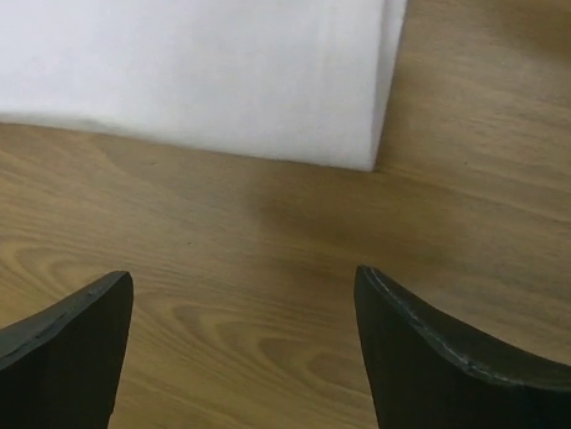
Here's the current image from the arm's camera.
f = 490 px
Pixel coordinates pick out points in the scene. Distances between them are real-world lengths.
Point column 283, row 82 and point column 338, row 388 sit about thirteen centimetres from each other.
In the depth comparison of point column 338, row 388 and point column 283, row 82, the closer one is point column 283, row 82.
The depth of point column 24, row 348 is eight centimetres.
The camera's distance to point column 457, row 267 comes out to nineteen centimetres.
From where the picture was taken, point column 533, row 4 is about seventeen centimetres away.
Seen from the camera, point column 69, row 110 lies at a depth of twenty centimetres.
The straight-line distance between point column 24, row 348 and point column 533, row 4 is eighteen centimetres.
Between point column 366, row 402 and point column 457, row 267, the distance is seven centimetres.
